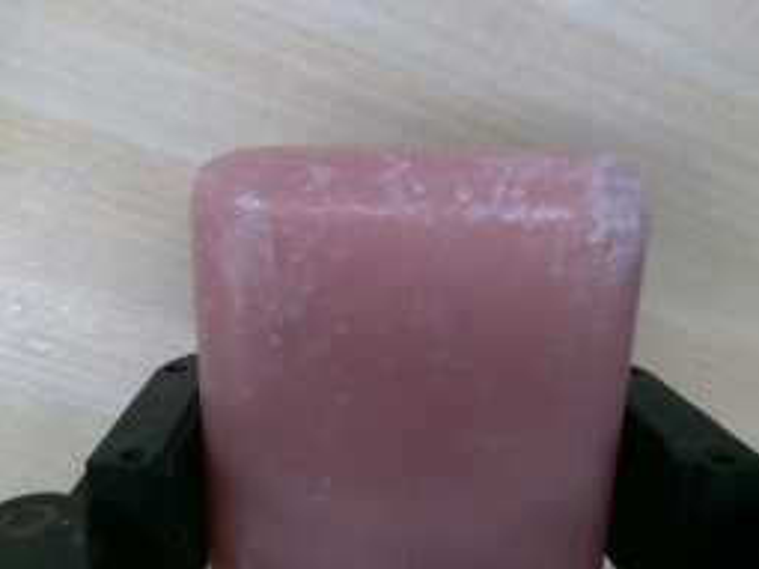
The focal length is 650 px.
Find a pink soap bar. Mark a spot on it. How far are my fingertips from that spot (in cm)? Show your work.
Where the fingertips would meet: at (392, 394), depth ~ 11.2 cm
Pink soap bar: at (418, 275), depth ~ 6.9 cm
Forward = object depth - fingertip depth = 6.9 - 11.2 = -4.3 cm
Right of the fingertips ~ -0.1 cm
Down from the fingertips ~ -1.5 cm
Distance = sqrt(forward**2 + right**2 + down**2) = sqrt((-4.3)**2 + (-0.1)**2 + (-1.5)**2) = 4.6 cm
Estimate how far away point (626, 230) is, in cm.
6.7
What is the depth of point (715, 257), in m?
0.119
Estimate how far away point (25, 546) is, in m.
0.064
